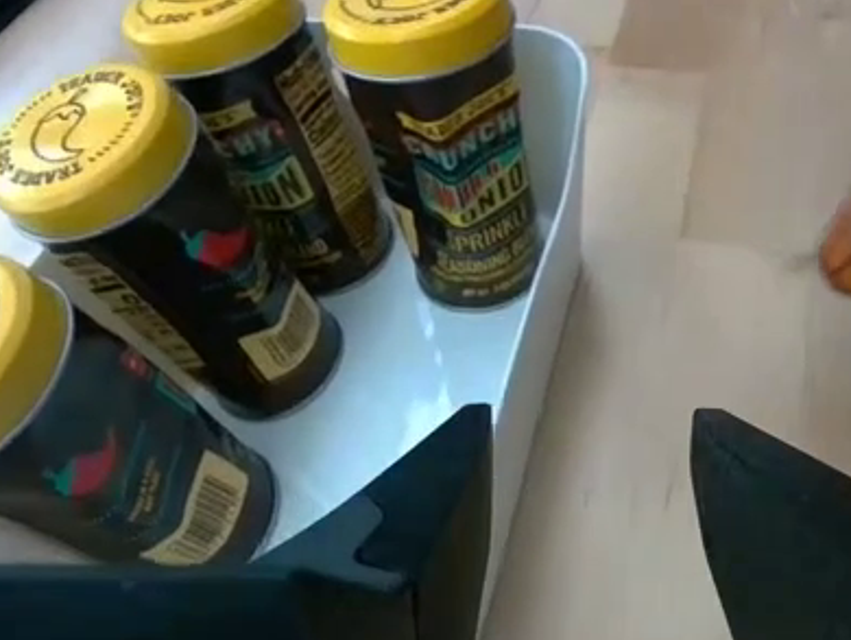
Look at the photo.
### Work out how far the gripper fingertips are from the white tray located at <433, 357>. [inches] No need to be exact. Use a full sentence.
The gap from the gripper tips to the white tray located at <433, 357> is around 6 in.

